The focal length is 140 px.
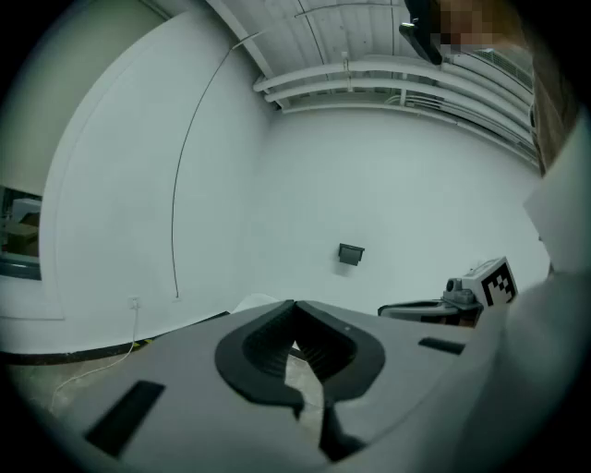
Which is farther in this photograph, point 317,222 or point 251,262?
point 251,262

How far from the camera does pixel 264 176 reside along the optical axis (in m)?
1.480

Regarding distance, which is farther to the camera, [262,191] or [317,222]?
[262,191]

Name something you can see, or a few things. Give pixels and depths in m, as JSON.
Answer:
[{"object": "small dark box", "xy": [351, 255], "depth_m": 0.944}]

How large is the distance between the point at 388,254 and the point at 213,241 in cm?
147.0

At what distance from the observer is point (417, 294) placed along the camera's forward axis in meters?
0.794

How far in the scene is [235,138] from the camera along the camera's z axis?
1.155 meters

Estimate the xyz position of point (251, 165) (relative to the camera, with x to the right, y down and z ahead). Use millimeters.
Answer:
(-504, -785, 1451)

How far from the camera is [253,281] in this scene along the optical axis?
1.341 meters

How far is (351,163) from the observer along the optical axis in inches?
44.15

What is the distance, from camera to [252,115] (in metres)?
1.250

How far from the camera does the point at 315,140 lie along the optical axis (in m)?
1.294

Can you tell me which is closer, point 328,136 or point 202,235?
point 202,235

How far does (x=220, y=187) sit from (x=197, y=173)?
254 mm

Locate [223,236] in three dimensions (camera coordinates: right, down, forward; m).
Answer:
(-0.707, 0.013, 1.278)

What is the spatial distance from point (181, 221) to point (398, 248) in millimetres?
1632

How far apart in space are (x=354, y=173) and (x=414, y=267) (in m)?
0.903

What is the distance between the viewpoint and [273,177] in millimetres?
1426
